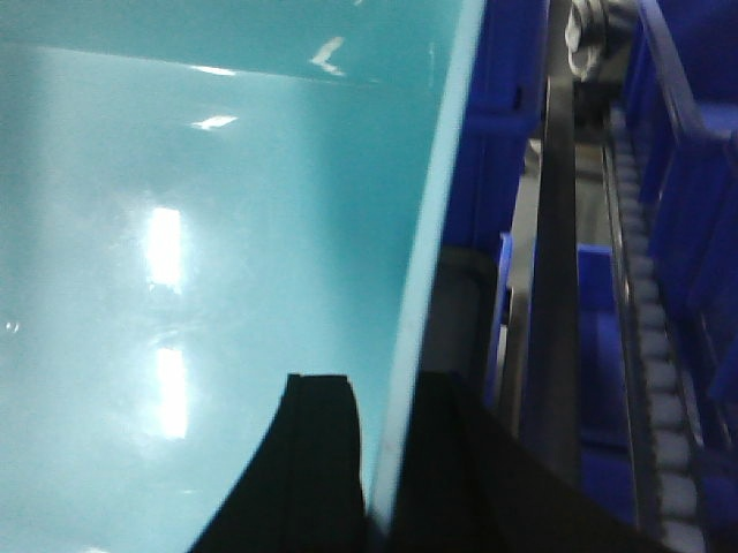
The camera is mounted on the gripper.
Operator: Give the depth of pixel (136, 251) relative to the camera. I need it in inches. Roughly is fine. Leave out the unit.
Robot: 8
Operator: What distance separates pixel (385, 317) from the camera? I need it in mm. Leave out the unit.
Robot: 202
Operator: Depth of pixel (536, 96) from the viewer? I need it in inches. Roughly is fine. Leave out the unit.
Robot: 19
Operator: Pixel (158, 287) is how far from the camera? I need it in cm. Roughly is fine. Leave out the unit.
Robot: 20
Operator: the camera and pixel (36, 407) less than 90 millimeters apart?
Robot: no
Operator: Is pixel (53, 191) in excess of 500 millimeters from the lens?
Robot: no
